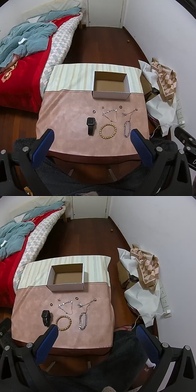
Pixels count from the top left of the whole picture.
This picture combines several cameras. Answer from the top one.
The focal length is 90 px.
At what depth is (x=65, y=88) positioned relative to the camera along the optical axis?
48.6 centimetres

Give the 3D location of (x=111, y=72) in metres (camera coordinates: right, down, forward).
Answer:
(0.072, -0.130, 0.466)

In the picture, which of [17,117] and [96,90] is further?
[17,117]

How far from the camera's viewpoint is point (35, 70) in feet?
1.554

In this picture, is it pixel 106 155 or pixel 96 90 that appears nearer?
pixel 106 155

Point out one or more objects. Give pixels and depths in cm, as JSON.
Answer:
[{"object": "pink cloth", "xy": [64, 114], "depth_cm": 42.4}, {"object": "white cardboard box", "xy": [111, 84], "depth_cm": 51.1}]

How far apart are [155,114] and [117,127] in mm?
580

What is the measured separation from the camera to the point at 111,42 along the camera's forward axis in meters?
1.474

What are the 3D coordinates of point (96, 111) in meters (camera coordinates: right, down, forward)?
(-0.009, 0.064, 0.441)

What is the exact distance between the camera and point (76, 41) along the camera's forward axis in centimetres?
145.9

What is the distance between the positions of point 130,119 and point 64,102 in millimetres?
349

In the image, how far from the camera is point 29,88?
448 mm

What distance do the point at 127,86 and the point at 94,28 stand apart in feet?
6.975

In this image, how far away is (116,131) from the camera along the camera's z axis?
0.402m

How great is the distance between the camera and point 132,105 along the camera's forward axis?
46.3cm

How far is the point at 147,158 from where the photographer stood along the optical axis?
0.067 meters

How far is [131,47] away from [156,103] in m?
1.196

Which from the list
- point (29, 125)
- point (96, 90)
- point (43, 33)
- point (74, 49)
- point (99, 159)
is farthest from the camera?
point (74, 49)
